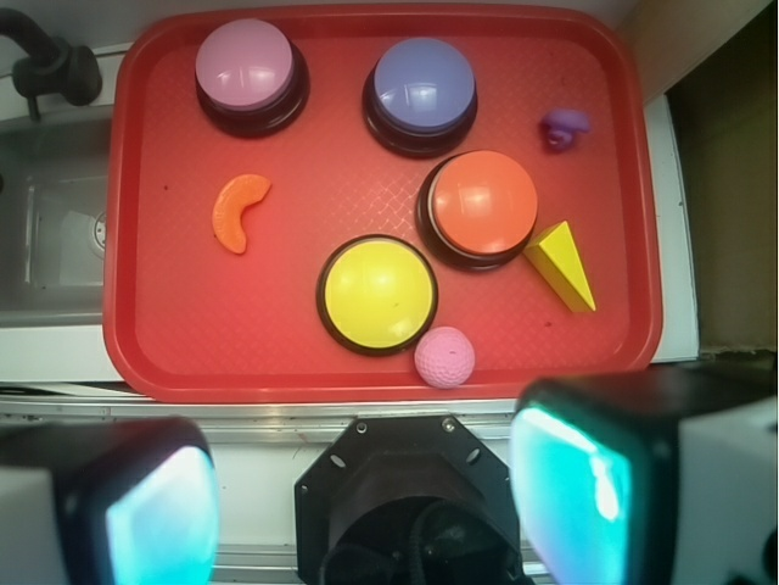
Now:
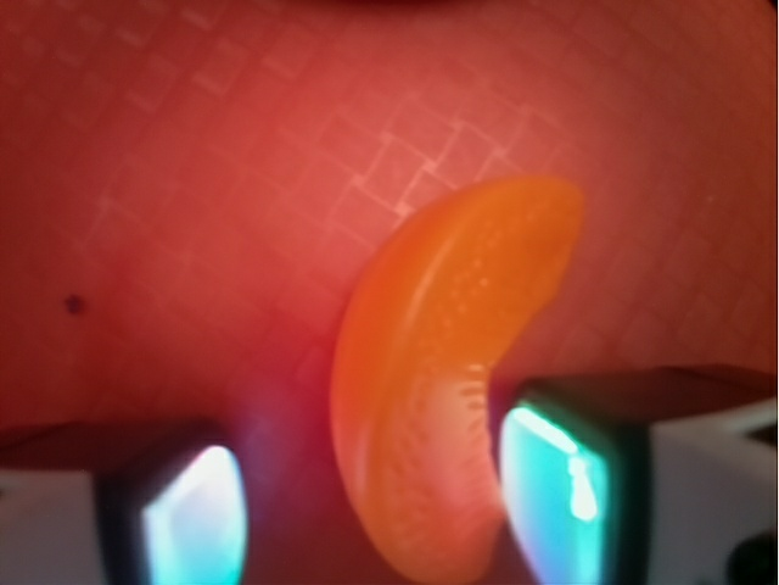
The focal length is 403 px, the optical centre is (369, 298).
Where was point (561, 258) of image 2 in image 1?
[260, 191]
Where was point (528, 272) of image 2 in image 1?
[248, 190]
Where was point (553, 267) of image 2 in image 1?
[257, 192]
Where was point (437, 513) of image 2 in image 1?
[215, 235]
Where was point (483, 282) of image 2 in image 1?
[236, 189]
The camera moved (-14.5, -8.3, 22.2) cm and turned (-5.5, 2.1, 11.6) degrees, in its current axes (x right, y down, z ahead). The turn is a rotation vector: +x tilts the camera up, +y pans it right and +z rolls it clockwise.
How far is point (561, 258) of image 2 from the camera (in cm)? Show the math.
Same point in image 1: (260, 191)
Lens distortion: small
With the camera's turn undone = (260, 191) rotated by (5.5, -2.1, -11.6) degrees = (217, 174)
Disparity in x = 217 - 561 = -344 px
Pixels from centre = 217 - 369 = -152 px
Depth = (focal length * move right - pixels from centre * move ahead) / disparity = (403 * (-14.5) - (-152) * 22.2) / (-344) = (-5843.5 - (-3374.4)) / (-344) = -2469.1 / (-344) = 7.2 cm
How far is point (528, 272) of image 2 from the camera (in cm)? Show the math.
Same point in image 1: (248, 190)
Lens distortion: small
With the camera's turn undone = (248, 190) rotated by (5.5, -2.1, -11.6) degrees = (204, 175)
Disparity in x = 204 - 528 = -324 px
Pixels from centre = 204 - 369 = -165 px
Depth = (focal length * move right - pixels from centre * move ahead) / disparity = (403 * (-14.5) - (-165) * 22.2) / (-324) = (-5843.5 - (-3663)) / (-324) = -2180.5 / (-324) = 6.7 cm
